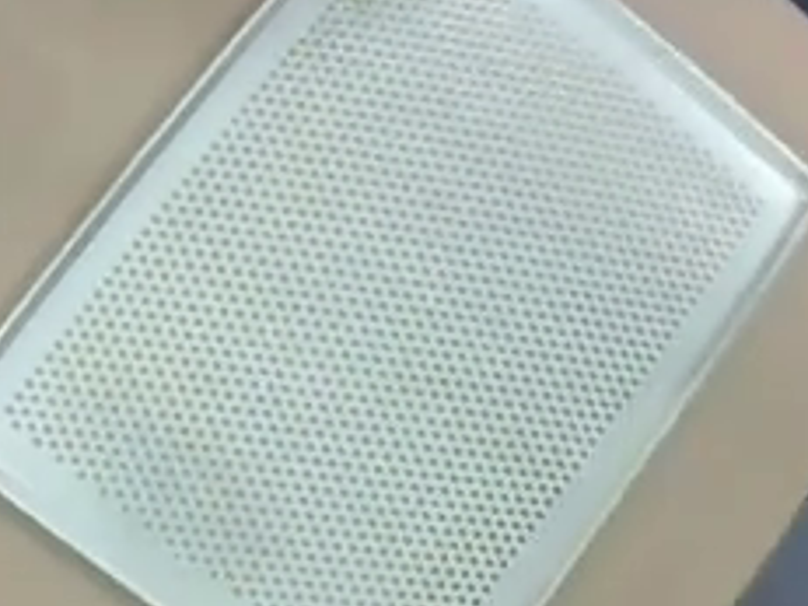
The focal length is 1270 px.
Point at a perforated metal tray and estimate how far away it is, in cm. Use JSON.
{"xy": [355, 359], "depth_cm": 64.7}
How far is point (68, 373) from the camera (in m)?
0.624
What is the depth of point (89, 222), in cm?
61.8
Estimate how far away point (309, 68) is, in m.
0.643
